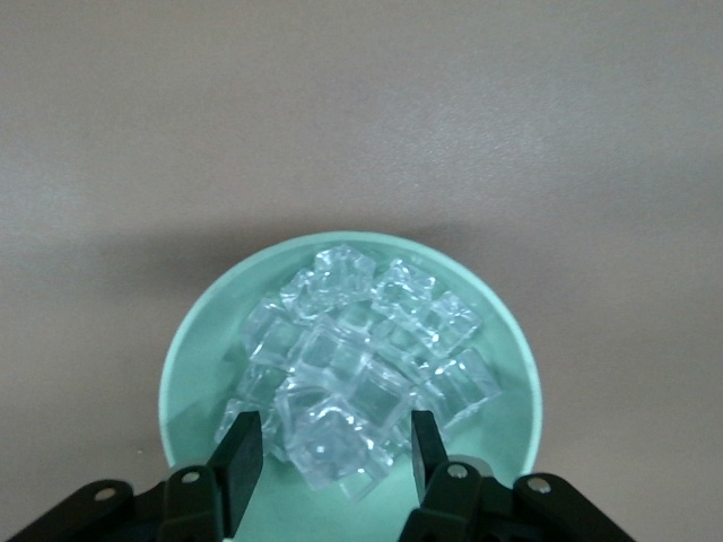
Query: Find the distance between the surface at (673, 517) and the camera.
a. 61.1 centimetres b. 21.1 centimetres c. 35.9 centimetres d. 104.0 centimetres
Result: b
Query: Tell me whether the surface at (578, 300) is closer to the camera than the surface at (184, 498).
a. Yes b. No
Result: b
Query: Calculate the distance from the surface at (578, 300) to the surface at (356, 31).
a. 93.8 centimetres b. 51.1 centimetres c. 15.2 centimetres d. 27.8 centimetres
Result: c
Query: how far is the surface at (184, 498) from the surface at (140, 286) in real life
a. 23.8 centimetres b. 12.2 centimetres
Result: b
